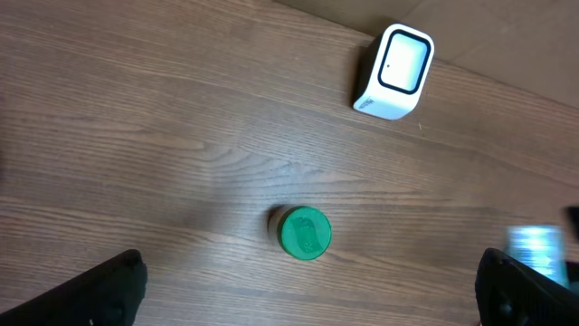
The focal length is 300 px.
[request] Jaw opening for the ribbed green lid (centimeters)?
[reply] Approx. 6.8 cm.
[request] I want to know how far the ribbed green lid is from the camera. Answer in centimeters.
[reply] Approx. 36.6 cm.
